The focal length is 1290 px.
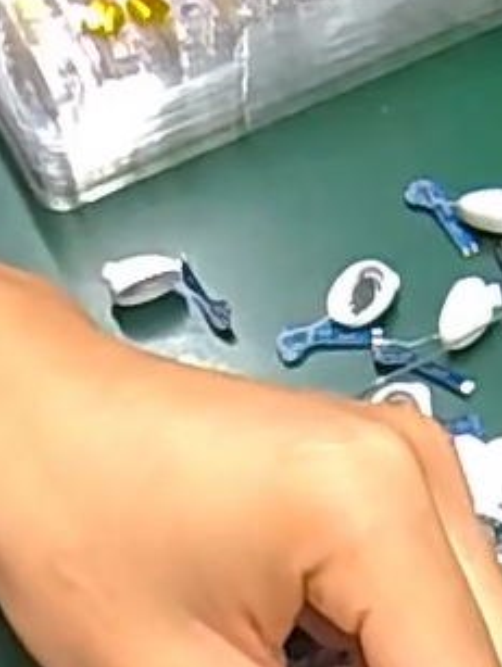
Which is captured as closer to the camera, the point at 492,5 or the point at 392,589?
the point at 392,589

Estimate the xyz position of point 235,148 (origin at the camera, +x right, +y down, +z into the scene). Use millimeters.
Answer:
(-4, -50, 350)

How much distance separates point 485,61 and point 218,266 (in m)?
0.100

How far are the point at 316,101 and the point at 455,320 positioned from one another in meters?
0.082

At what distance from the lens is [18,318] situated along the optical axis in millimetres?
252

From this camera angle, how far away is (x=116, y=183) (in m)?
0.347

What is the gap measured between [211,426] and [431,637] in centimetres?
4.9

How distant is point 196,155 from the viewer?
0.350 m

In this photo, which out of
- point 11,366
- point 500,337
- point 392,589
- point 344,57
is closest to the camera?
point 392,589

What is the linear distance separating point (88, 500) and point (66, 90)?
0.148 meters

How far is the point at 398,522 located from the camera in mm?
203

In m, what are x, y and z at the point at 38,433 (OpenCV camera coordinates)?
(-0.037, 0.017, 0.229)

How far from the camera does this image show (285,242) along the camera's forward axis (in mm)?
342

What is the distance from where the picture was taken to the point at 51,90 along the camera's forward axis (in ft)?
1.103

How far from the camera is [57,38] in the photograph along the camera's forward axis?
0.332m

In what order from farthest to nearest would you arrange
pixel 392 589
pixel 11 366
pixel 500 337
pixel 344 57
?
pixel 344 57 > pixel 500 337 > pixel 11 366 > pixel 392 589

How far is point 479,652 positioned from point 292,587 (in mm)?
32

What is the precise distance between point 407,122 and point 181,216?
6.9 centimetres

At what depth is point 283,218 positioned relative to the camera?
1.131 ft

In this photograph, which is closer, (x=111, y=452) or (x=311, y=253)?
(x=111, y=452)

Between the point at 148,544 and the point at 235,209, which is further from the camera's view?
the point at 235,209

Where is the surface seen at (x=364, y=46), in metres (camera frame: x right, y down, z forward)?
(0.031, -0.080, 0.354)

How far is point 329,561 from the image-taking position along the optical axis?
20.5 centimetres
